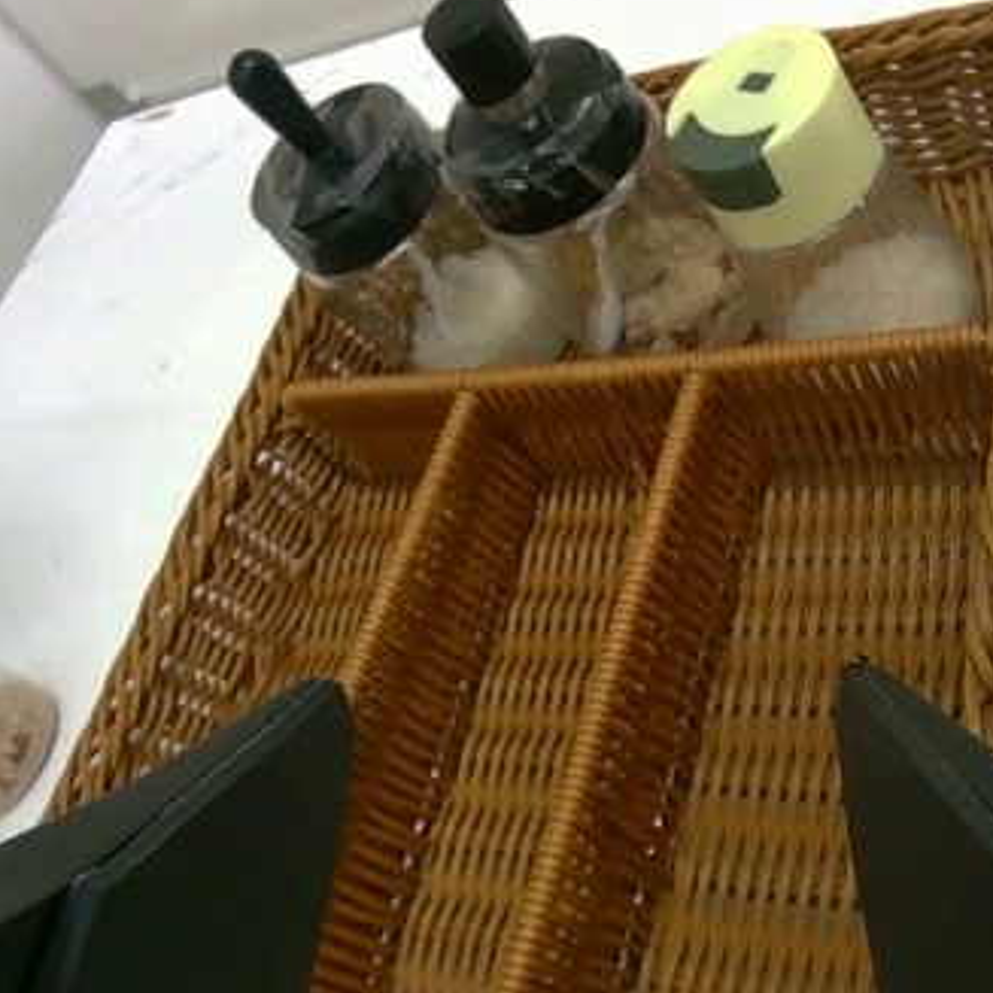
### How far do the arm's fingertips sit from the wicker tray at column 587, row 587 in inches?
approximately 9.4 inches

